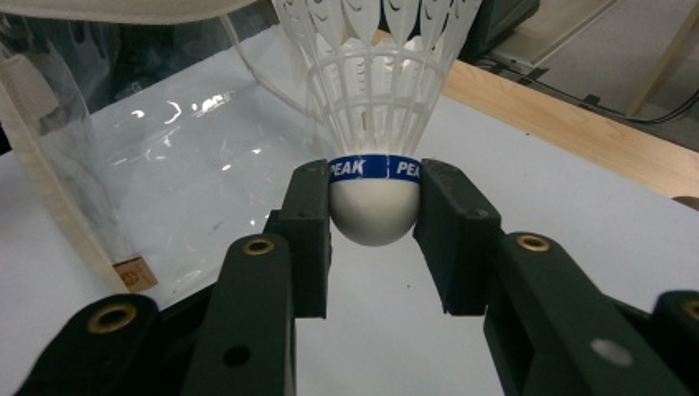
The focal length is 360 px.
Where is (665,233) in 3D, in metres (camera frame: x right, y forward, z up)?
(0.244, 0.274, -0.028)

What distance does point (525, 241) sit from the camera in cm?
7.4

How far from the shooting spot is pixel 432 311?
252mm

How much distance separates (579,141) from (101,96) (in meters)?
0.52

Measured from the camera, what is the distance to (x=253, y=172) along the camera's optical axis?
1.150ft

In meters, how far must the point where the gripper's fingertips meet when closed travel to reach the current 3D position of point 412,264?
0.17

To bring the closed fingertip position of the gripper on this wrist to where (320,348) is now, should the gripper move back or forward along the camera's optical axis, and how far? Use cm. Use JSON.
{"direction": "forward", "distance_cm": 13.0}

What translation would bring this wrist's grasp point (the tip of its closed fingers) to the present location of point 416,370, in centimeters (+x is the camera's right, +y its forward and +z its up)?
(3.4, 11.6, -10.4)

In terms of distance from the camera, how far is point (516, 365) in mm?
68

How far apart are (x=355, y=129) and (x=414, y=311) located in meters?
0.18

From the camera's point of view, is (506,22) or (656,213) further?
(506,22)

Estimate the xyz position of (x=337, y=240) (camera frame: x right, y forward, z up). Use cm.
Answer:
(-1.0, 29.5, -3.5)

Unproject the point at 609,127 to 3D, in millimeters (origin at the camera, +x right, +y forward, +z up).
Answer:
(279, 381, 75)

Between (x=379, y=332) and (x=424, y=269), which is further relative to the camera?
(x=424, y=269)

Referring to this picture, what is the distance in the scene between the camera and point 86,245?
21.0 cm

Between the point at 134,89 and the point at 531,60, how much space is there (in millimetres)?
1800

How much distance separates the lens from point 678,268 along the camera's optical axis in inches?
10.08

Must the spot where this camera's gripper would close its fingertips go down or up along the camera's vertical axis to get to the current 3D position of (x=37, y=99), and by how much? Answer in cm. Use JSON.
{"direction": "up", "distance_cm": 5.4}

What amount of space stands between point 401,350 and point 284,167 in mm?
198

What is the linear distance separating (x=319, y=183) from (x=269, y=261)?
0.03 m

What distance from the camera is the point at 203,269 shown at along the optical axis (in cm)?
28.7

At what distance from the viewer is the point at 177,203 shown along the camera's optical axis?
33.4cm

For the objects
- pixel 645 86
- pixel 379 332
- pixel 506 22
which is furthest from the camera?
pixel 506 22

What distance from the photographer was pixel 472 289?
0.08m

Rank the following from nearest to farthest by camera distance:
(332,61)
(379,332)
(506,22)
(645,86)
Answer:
(332,61), (379,332), (645,86), (506,22)

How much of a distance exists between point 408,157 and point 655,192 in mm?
310

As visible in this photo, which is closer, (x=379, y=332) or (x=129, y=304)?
(x=129, y=304)
